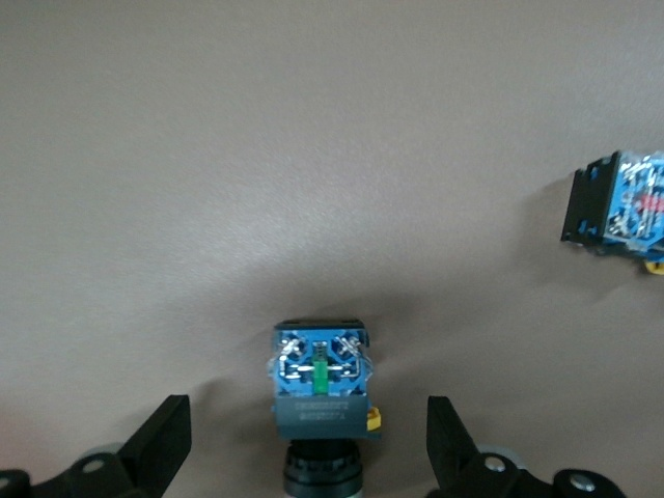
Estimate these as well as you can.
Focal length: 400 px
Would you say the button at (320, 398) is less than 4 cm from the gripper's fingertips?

yes

